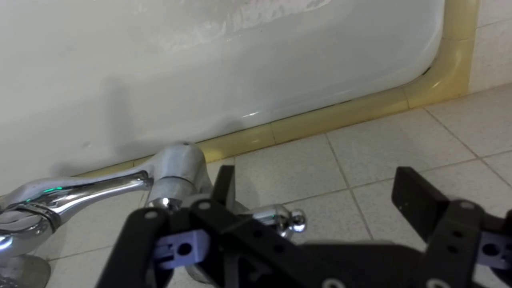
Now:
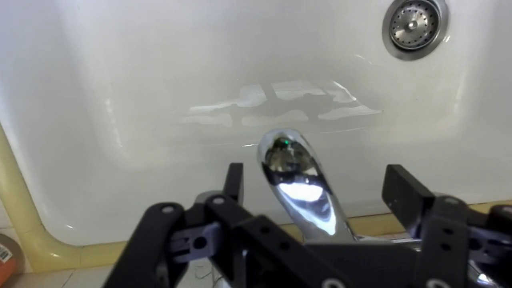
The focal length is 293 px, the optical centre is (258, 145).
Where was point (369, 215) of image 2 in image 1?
[208, 136]
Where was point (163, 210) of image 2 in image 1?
on the gripper
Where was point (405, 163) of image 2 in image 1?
[283, 64]
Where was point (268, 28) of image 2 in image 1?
out of view
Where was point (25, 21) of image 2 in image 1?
out of view
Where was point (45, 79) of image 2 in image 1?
out of view
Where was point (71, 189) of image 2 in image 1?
out of view
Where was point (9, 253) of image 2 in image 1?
out of view
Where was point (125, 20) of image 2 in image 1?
out of view
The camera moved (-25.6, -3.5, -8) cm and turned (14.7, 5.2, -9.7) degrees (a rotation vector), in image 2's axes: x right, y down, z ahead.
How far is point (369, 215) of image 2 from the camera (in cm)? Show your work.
Match in image 1: (208, 136)
Lens distortion: small
With the camera's turn undone = (208, 136) rotated by (-14.7, -5.2, 9.7) degrees = (174, 201)
Parallax in x = 174 - 369 = -195 px
Pixels from centre = 174 - 258 = -84 px
Depth = (focal length * move right - pixels from centre * move ahead) / parallax = (293 * (-25.6) - (-84) * (-8)) / (-195) = (-7500.8 - 672) / (-195) = -8172.8 / (-195) = 41.9 cm
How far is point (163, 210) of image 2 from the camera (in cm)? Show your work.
Match in image 1: it moves with the camera, so can't triangulate
Estimated depth: about 10.8 cm
